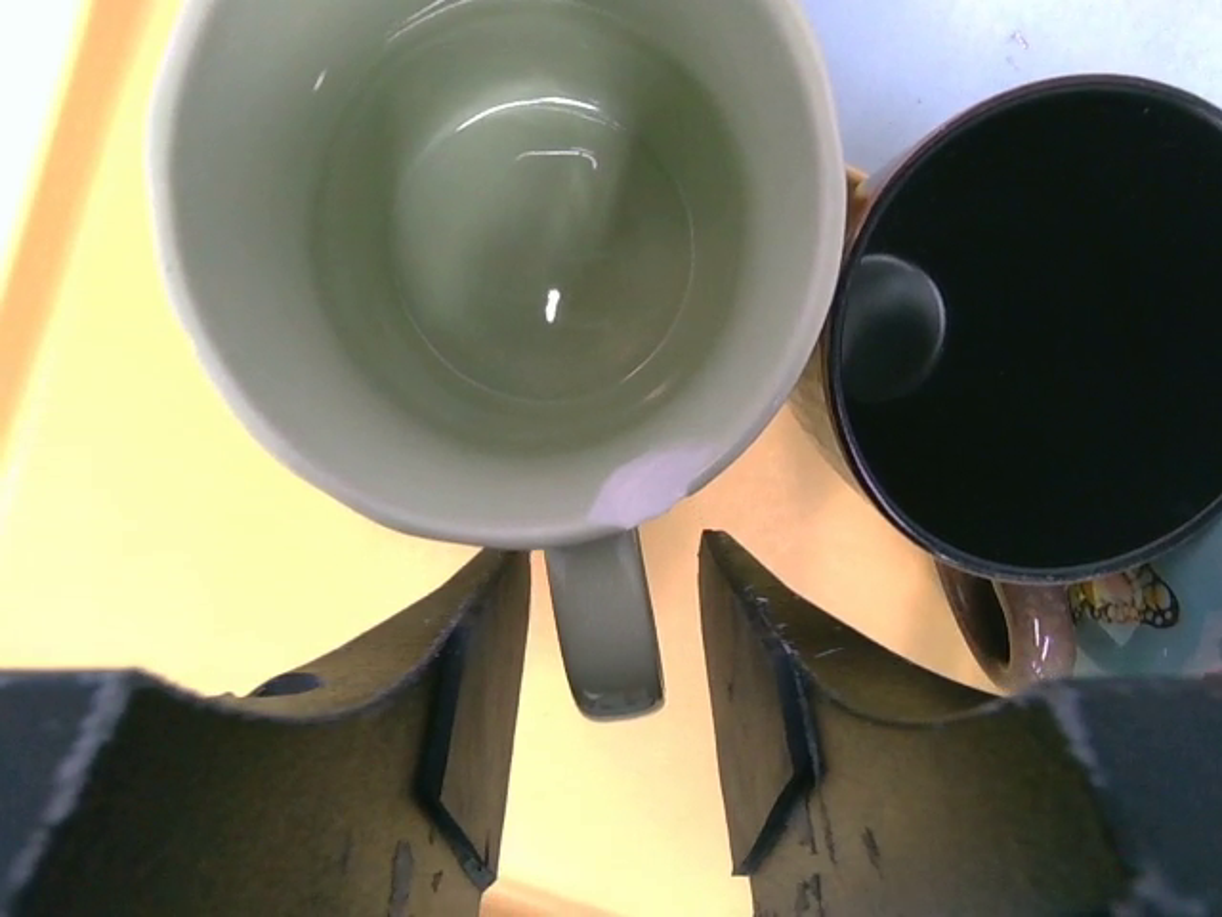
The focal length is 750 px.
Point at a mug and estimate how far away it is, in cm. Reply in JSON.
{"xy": [503, 256], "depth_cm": 17.3}
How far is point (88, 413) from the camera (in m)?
0.182
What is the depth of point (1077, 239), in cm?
11.9
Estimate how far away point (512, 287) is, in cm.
17.4
